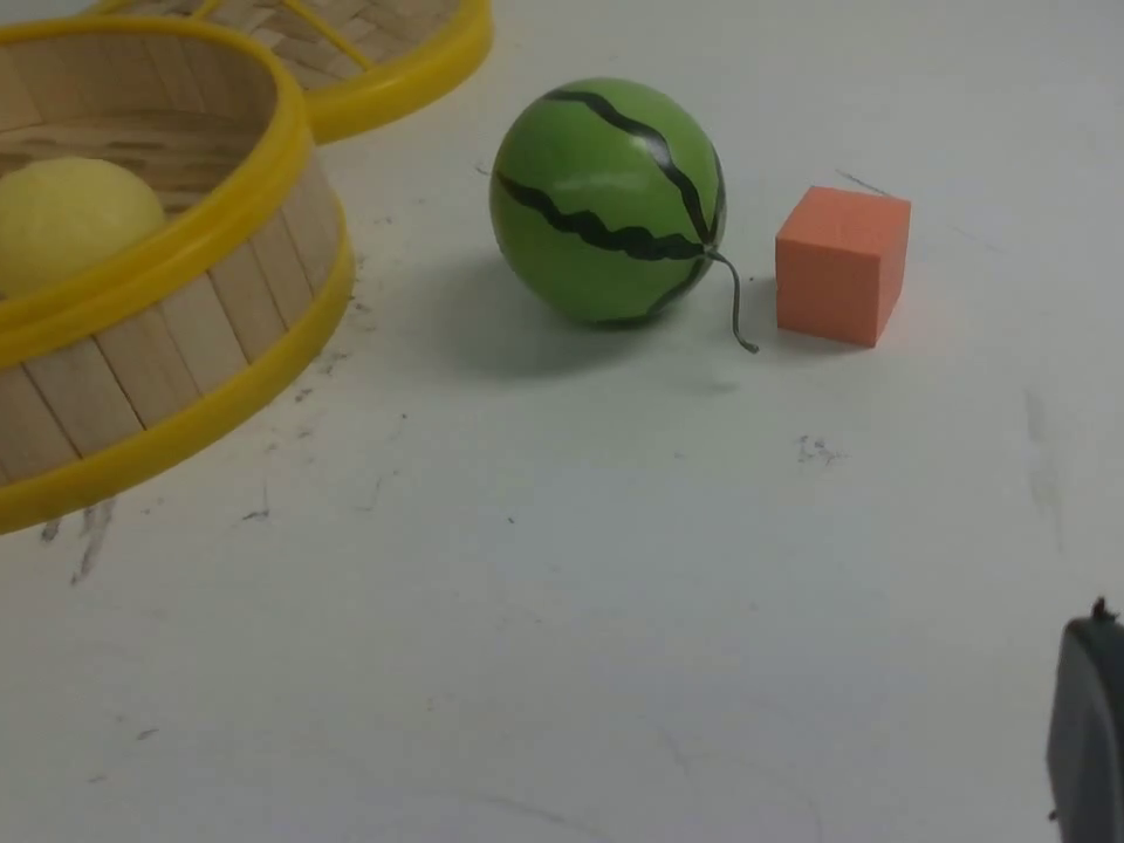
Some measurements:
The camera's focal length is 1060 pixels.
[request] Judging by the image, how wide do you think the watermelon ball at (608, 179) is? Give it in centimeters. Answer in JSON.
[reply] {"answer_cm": 7.4}
